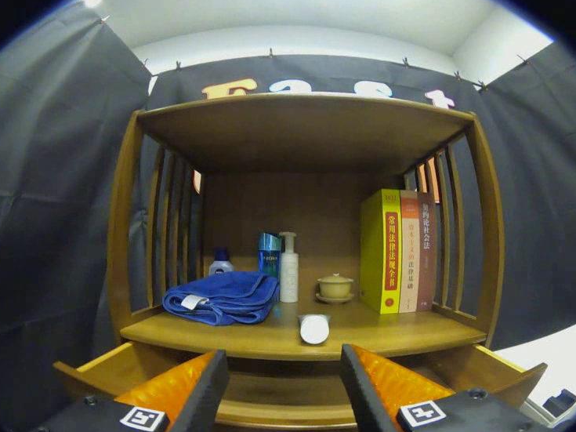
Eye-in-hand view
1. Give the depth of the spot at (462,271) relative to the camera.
36.6 centimeters
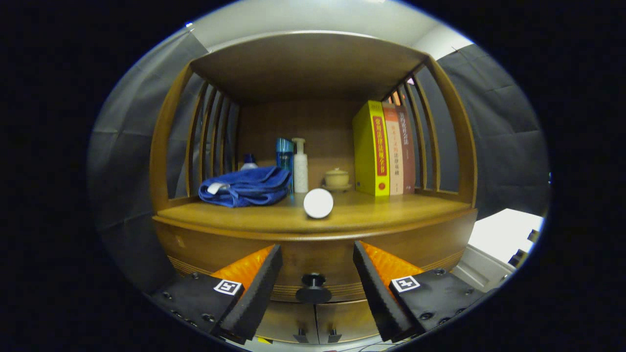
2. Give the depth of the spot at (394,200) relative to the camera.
30.5 centimeters
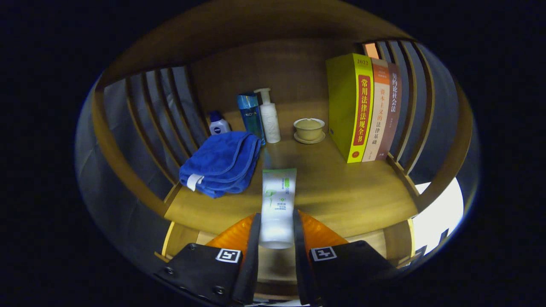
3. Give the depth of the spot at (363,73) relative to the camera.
16.4 centimeters
